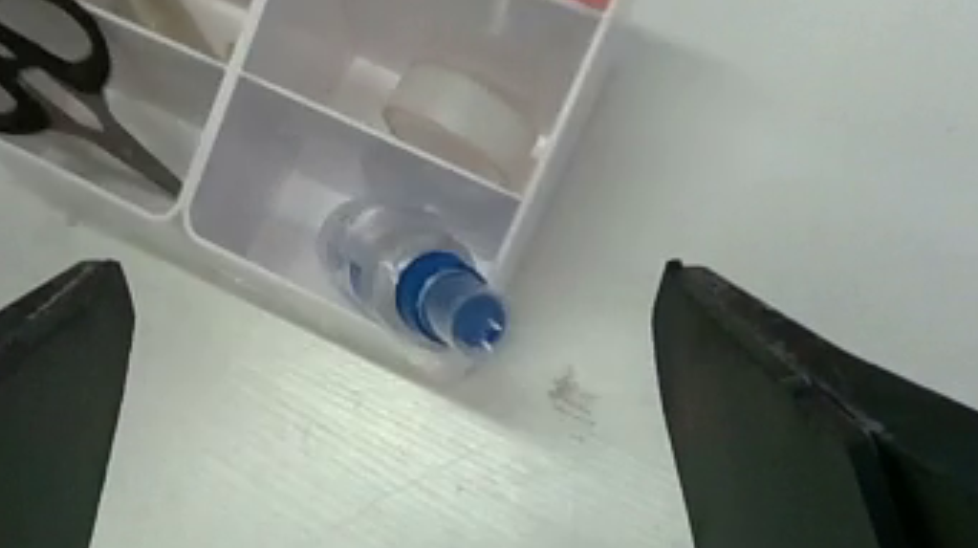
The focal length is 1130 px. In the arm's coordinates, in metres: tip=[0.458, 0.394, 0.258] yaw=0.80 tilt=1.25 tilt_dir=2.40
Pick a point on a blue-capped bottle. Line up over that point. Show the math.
Blue-capped bottle: at (457, 319)
Going straight down, the gripper lands at: (472, 478)
Error right in the image ≈ 0.002 m
Error up in the image ≈ 0.028 m
Image right, in the arm's axes = (cos(yaw), sin(yaw)) = (cos(0.80), sin(0.80)) = (0.697, 0.717)
Image up, in the arm's axes = (-sin(yaw), cos(yaw)) = (-0.717, 0.697)
Move = error right * image right + error up * image up = 0.002 * (0.697, 0.717) + 0.028 * (-0.717, 0.697) = (-0.019, 0.021) m
Goal = tip + move = (0.458, 0.394) + (-0.019, 0.021) = (0.439, 0.415) m
Length of the move = sqrt((-0.019)^2 + 0.021^2) = 0.028 m
Lined up already (within 0.02 m)? 0.028 >= 0.02, so no
